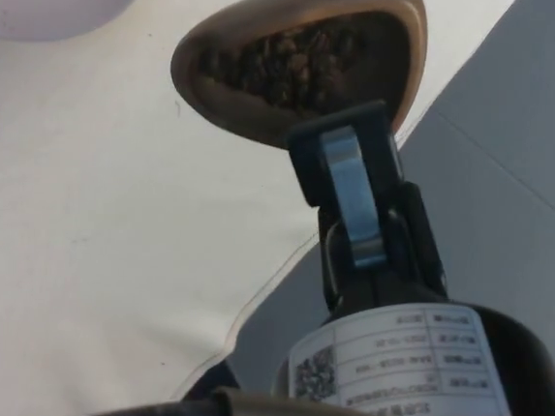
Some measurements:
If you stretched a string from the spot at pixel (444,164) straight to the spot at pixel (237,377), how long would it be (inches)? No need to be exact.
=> 28 in.
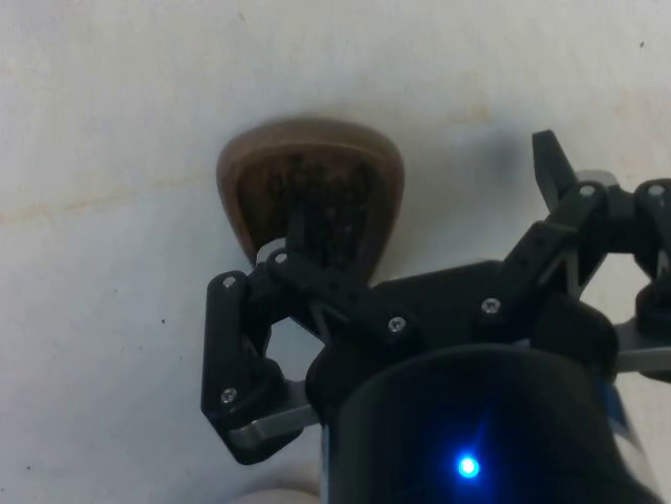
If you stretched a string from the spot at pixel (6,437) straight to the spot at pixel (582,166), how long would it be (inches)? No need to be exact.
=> 14 in.
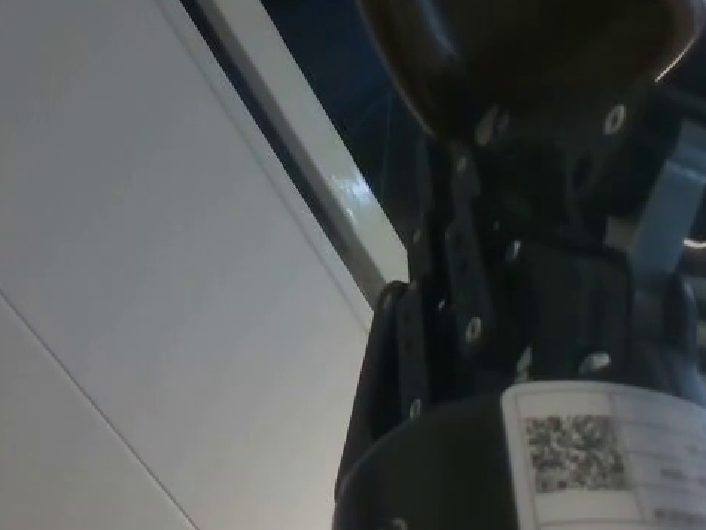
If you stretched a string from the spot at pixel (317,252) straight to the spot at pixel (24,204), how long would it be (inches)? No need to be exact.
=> 15 in.
